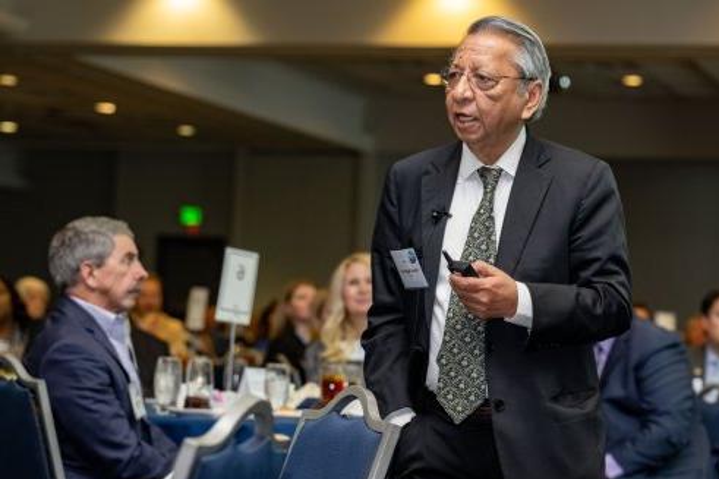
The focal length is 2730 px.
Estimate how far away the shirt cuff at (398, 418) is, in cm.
455.9
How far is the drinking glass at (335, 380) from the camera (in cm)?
978.8
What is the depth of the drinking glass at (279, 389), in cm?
997.8
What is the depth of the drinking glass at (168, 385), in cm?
972.5
